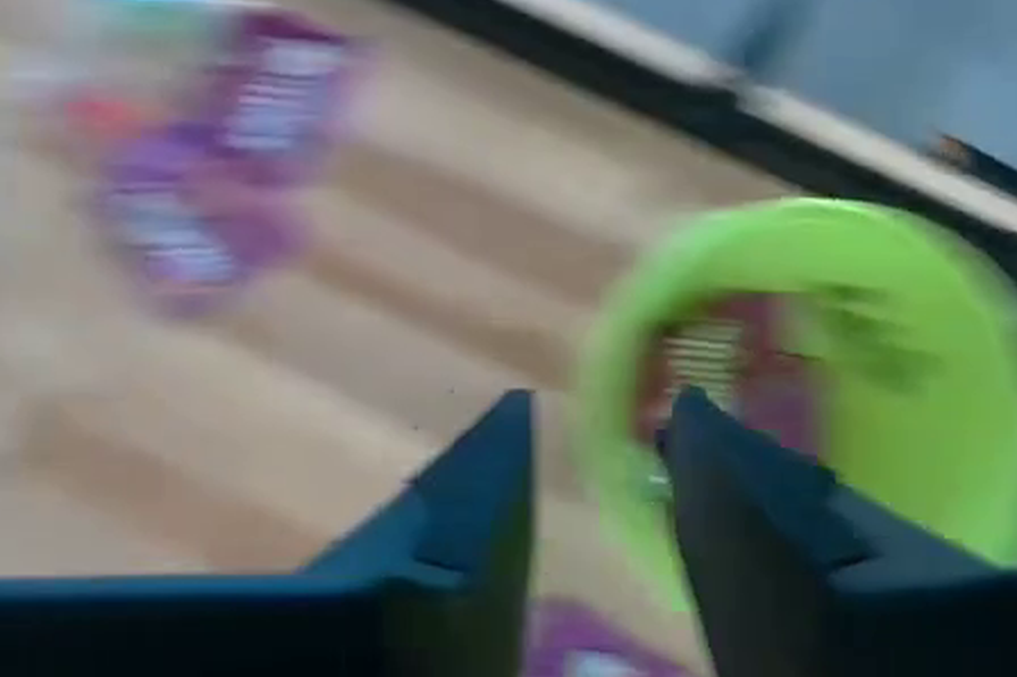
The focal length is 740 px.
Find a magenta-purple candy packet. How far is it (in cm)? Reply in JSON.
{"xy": [278, 96], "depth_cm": 35.6}
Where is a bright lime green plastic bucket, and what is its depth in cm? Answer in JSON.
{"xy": [938, 441], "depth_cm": 28.0}
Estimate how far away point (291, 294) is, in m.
0.352
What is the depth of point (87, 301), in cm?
34.8
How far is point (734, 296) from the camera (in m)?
0.271
